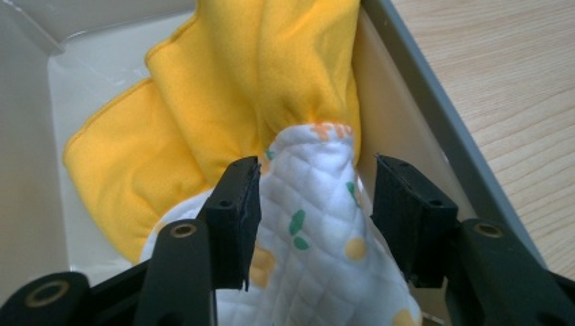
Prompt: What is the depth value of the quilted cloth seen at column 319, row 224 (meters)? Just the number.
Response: 0.085

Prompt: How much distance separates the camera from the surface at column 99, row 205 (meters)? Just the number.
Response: 0.145

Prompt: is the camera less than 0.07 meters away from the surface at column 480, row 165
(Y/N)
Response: N

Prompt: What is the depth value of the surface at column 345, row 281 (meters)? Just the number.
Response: 0.090

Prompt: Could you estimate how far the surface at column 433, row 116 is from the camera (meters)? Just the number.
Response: 0.109

